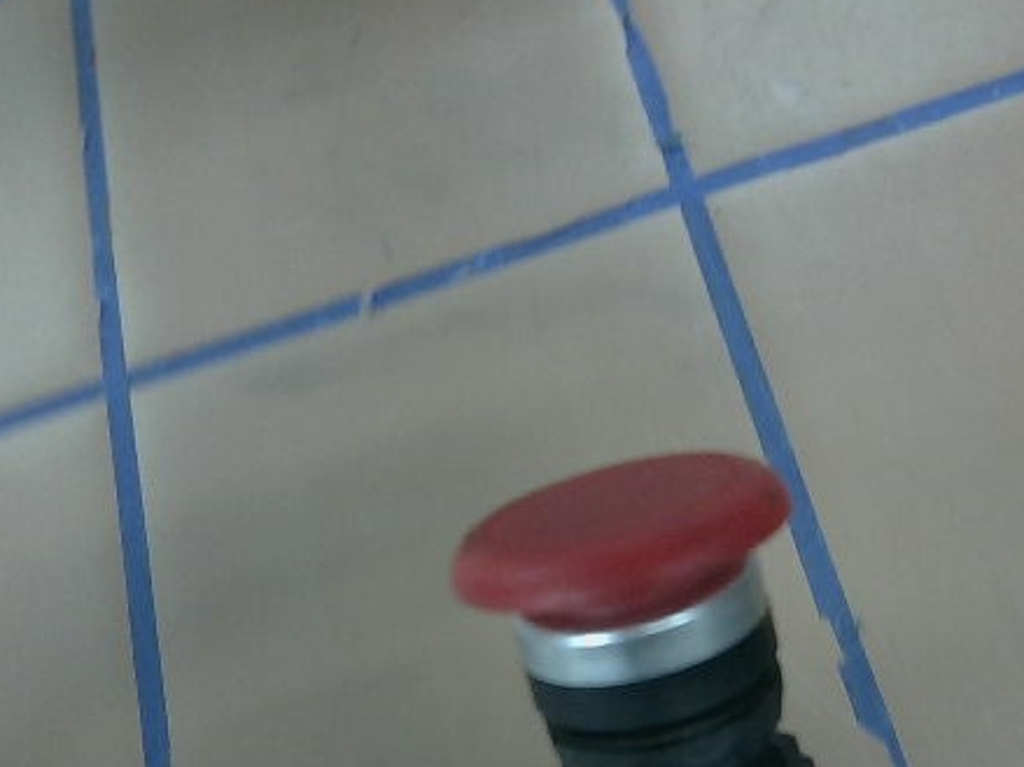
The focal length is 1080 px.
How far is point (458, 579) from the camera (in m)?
0.118
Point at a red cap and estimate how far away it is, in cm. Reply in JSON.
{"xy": [630, 542], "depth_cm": 11.1}
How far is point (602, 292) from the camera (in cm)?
41.5
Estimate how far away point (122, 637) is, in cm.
40.0
